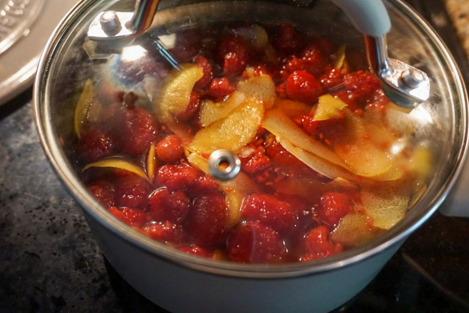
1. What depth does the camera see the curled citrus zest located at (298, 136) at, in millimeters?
~291 mm
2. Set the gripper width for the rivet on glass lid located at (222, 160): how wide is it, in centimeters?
~1.3 cm
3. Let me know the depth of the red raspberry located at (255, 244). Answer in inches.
~10.3 in
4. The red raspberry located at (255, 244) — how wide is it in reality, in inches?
~0.9 in
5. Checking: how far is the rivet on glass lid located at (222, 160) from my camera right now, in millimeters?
~276 mm
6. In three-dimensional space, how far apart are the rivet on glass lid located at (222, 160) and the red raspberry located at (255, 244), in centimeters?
~3.8 cm
